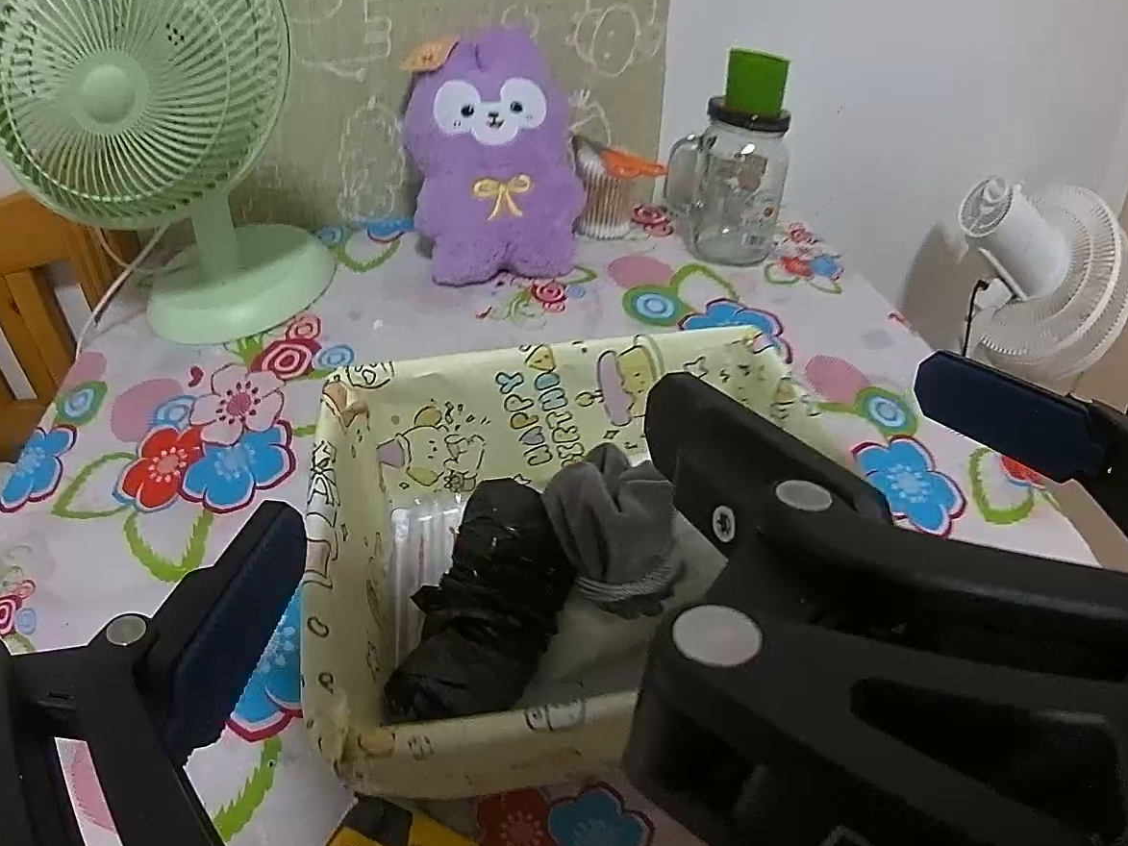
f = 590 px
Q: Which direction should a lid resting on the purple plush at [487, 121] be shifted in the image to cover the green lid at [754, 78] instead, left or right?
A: right
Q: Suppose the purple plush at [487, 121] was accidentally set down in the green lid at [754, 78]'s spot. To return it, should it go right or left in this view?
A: left
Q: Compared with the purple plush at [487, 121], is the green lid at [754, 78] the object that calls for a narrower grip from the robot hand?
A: yes
